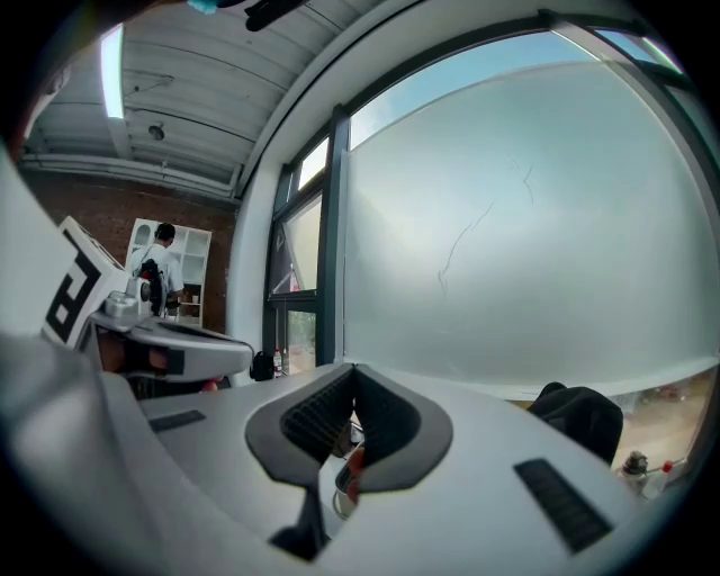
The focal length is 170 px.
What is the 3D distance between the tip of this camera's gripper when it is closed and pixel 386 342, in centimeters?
57.0

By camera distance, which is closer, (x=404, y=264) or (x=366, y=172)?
(x=404, y=264)

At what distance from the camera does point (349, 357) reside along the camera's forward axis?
76.4 cm

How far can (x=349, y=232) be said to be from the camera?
85.0 centimetres

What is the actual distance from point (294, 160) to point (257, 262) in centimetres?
112.6

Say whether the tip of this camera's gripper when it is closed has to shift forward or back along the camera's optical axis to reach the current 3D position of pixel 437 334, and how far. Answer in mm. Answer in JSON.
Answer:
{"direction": "forward", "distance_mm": 400}

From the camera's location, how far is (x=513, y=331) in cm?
35.4

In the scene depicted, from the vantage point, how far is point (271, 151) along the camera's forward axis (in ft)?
4.319

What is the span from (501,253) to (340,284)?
2.153 ft

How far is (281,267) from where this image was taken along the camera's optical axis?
1432 mm

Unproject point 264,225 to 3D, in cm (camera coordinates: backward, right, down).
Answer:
(-141.3, -87.3, -52.4)

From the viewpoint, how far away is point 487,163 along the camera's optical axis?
416mm

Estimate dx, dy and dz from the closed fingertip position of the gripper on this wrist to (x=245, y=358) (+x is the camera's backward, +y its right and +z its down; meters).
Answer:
(-0.014, -0.088, 0.011)

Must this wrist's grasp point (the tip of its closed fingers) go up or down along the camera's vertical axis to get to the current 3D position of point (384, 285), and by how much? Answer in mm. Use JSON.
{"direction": "up", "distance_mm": 41}

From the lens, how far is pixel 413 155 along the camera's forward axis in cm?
61.6

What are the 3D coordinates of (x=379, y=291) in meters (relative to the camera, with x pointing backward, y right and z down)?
(-0.684, 0.083, 0.040)

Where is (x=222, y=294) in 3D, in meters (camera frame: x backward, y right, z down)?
(-1.838, -1.765, 0.156)

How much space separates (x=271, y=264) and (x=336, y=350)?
39.91 inches

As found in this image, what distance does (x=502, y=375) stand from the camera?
0.353 meters

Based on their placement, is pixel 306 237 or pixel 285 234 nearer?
pixel 306 237

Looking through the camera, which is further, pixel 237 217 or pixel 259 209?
pixel 237 217

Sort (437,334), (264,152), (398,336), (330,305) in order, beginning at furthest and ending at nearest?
(264,152), (330,305), (398,336), (437,334)

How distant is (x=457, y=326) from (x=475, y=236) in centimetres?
28.0

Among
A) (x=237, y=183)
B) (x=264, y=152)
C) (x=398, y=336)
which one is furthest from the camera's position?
(x=237, y=183)

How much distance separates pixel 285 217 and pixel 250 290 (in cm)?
70.2

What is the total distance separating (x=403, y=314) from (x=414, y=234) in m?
0.296

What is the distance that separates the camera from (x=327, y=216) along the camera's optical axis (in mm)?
805
